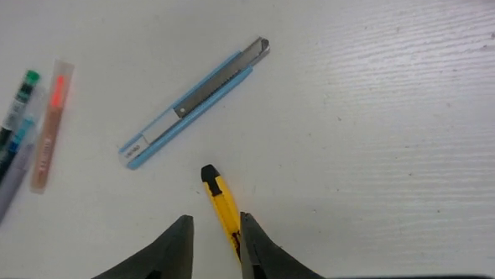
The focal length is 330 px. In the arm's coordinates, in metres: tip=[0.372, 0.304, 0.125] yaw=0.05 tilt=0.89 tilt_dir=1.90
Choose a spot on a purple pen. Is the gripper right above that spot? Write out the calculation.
Purple pen: at (18, 169)
Where the gripper would land: (264, 200)
Offset right in the picture: about -0.227 m
Offset up in the picture: about 0.025 m
Picture right, in the arm's axes = (cos(yaw), sin(yaw)) = (cos(0.05), sin(0.05)) = (0.999, 0.050)
Picture up, in the arm's axes = (-sin(yaw), cos(yaw)) = (-0.050, 0.999)
Move = offset right * picture right + offset up * picture up = -0.227 * (0.999, 0.050) + 0.025 * (-0.050, 0.999) = (-0.228, 0.014) m
New position = tip + move = (0.372, 0.304) + (-0.228, 0.014) = (0.144, 0.318) m
Distance to move = sqrt((-0.228)^2 + 0.014^2) = 0.228 m
Lined up (within 0.02 m)? 0.228 >= 0.02, so no
